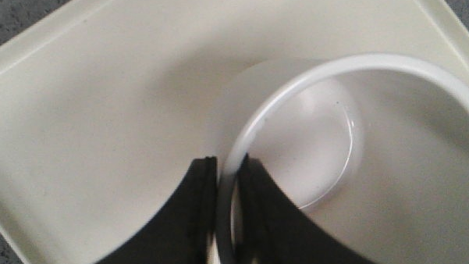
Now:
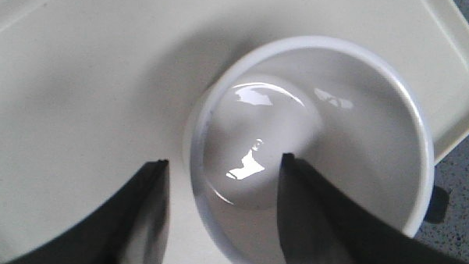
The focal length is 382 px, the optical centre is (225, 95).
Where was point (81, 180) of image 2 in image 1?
[113, 173]
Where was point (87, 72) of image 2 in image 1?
[119, 77]
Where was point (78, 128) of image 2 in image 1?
[111, 127]
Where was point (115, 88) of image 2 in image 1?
[143, 92]
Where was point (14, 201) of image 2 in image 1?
[54, 191]
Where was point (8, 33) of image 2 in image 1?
[53, 45]
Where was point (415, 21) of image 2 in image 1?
[417, 30]
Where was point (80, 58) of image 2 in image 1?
[114, 65]
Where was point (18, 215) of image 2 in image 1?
[57, 203]
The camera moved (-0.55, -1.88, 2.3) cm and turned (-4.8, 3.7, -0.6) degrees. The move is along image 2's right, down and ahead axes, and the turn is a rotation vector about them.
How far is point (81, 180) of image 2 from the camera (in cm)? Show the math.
In image 1: (113, 173)
Lens distortion: small
Corrected for the turn = (113, 173) rotated by (4.8, -3.7, 0.6) degrees = (87, 140)
Parallax in y = 140 - 180 = -40 px
Pixels from centre = 140 - 95 = 45 px
Depth = (focal length * move down - pixels from centre * move ahead) / parallax = (382 * (-1.88) - 45 * 2.3) / (-40) = (-718.16 - 103.5) / (-40) = -821.66 / (-40) = 20.5 cm
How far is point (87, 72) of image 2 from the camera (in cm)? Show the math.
In image 1: (119, 77)
Lens distortion: small
Corrected for the turn = (119, 77) rotated by (4.8, -3.7, 0.6) degrees = (91, 43)
Parallax in y = 43 - 72 = -29 px
Pixels from centre = 43 - 95 = -52 px
Depth = (focal length * move down - pixels from centre * move ahead) / parallax = (382 * (-1.88) - (-52) * 2.3) / (-29) = (-718.16 - (-119.6)) / (-29) = -598.56 / (-29) = 20.6 cm
